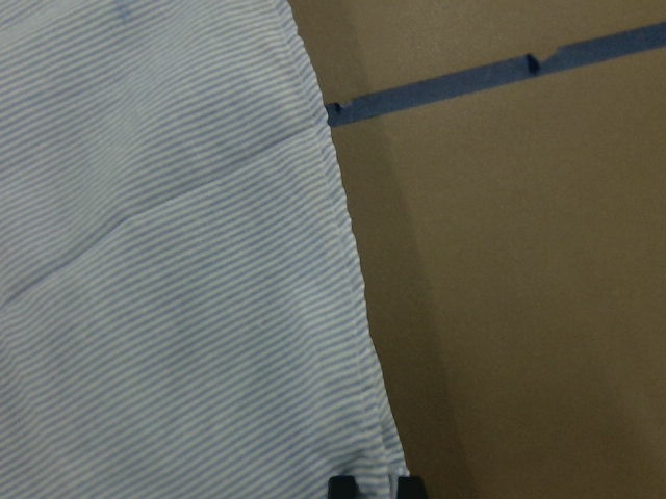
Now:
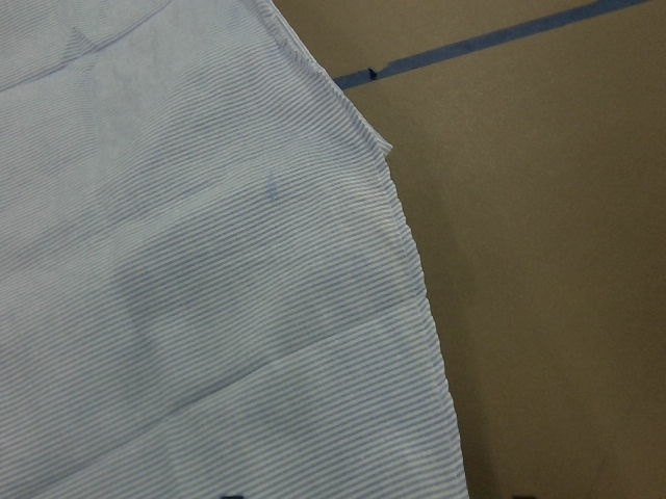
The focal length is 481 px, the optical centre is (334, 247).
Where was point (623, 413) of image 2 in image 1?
out of view
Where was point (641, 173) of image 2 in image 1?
out of view
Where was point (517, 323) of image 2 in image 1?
out of view
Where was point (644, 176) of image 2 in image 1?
out of view
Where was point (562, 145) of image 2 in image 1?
out of view
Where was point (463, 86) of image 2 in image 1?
out of view
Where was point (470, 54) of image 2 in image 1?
out of view
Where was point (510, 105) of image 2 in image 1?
out of view
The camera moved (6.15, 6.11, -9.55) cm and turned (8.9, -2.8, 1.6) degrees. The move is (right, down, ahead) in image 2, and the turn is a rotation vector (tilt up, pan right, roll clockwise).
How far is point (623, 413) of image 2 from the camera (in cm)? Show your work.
Match in image 1: out of view, so can't triangulate
Depth by eye ≈ 19.5 cm
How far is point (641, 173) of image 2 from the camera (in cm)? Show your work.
Match in image 1: out of view, so can't triangulate
Depth by eye ≈ 23.2 cm
